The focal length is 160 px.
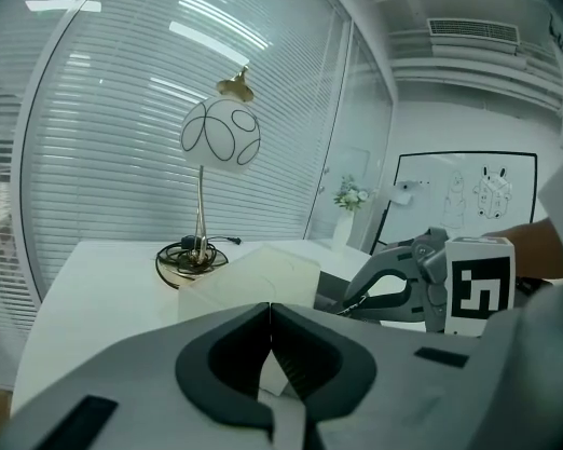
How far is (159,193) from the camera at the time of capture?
0.374m

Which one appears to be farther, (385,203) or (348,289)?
(385,203)

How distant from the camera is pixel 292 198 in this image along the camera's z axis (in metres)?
0.736

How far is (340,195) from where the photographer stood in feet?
2.307

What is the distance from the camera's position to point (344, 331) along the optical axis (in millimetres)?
62

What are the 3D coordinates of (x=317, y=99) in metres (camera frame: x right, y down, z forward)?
(0.180, -0.596, 0.659)

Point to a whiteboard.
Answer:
(464, 192)

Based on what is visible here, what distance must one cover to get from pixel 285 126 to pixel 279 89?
0.493 ft

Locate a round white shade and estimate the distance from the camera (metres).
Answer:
[219, 132], 0.189 metres

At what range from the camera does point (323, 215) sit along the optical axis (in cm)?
92.9

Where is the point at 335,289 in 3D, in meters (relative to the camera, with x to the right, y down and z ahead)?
(0.122, 0.143, 0.341)

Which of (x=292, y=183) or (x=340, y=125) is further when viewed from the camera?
(x=340, y=125)

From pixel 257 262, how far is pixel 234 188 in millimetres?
335

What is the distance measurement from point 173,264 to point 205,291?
165 mm

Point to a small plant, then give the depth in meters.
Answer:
[348, 199], 0.686 meters

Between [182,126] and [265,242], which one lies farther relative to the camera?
[265,242]

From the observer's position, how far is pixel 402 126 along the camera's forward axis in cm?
151.5

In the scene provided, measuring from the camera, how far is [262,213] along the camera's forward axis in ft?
2.099

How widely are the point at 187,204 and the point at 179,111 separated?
0.266 m

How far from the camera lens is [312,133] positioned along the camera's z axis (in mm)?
700
